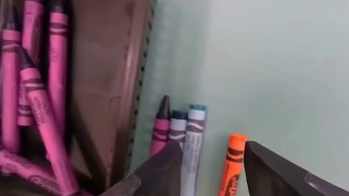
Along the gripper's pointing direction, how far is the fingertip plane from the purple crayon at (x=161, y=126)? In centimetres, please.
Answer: 2.1 cm
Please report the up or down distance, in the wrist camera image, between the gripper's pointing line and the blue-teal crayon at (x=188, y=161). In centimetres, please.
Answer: Down 1.4 cm
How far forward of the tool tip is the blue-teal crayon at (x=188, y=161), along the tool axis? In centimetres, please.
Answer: 1.7 cm
